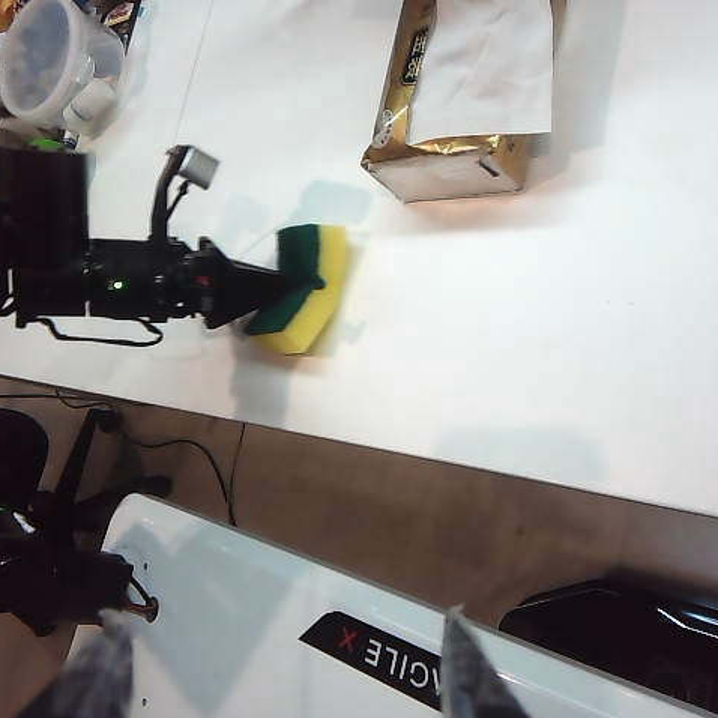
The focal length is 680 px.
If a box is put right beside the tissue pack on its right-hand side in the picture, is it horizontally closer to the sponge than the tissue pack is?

No

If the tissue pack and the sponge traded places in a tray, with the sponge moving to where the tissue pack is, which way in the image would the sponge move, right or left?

Right

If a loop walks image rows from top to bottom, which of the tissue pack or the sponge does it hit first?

The tissue pack

